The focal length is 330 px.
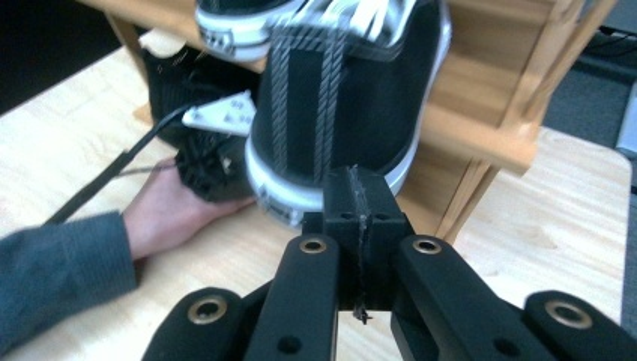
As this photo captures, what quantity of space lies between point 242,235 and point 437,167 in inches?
9.90

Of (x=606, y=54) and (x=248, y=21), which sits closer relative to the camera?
(x=248, y=21)

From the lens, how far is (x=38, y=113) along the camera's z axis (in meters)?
0.495

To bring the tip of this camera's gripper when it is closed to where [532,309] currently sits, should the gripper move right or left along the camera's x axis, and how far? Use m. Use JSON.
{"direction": "right", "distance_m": 0.028}

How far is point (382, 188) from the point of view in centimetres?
9.6

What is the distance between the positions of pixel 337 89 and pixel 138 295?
0.323 meters

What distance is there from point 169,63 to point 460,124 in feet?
1.044

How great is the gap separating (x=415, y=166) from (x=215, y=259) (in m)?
0.263

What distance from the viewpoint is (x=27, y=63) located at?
621 mm

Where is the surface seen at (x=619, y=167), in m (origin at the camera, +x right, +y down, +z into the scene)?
(0.384, -0.016, 0.412)

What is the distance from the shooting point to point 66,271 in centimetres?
26.8

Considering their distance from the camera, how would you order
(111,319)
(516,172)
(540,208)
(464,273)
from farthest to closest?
(540,208) > (111,319) > (516,172) > (464,273)

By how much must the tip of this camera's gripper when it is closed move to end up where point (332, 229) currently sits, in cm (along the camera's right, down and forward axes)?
(-0.5, 0.6, -3.2)

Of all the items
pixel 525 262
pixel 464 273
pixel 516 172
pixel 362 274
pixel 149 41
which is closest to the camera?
pixel 464 273

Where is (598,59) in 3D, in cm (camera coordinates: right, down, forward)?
(137.9, -59.2, 159.2)

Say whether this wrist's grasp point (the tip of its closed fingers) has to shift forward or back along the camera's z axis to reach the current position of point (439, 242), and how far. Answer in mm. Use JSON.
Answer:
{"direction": "back", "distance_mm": 38}

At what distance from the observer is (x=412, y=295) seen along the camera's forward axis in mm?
67

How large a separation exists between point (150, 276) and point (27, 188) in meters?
0.225

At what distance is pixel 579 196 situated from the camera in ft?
1.272

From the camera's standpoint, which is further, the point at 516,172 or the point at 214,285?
the point at 214,285

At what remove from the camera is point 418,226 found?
36.2 centimetres

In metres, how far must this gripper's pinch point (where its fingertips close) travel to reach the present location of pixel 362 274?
0.034

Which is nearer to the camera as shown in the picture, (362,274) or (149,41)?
(362,274)

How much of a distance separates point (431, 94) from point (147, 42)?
1.920 feet

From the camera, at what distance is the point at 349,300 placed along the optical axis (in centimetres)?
8.5

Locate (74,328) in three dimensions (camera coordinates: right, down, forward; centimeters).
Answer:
(-23.2, 14.2, 30.9)

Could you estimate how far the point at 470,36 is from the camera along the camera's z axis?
0.259m
